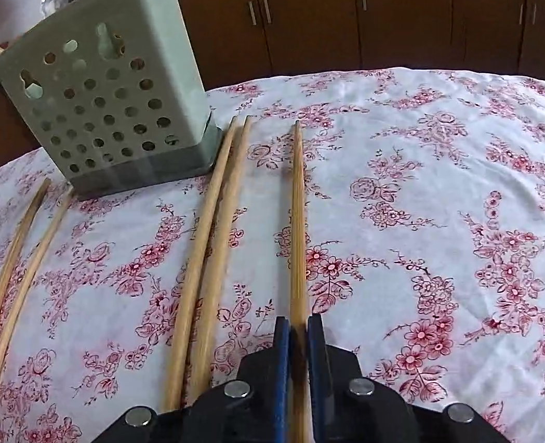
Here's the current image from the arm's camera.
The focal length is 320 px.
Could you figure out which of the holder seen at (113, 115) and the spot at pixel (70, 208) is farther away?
spot at pixel (70, 208)
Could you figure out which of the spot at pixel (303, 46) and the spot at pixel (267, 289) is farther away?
spot at pixel (303, 46)
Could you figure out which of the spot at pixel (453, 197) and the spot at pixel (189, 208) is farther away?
spot at pixel (189, 208)
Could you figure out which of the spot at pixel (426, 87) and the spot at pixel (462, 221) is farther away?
spot at pixel (426, 87)
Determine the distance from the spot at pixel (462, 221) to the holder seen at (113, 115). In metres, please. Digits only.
0.207
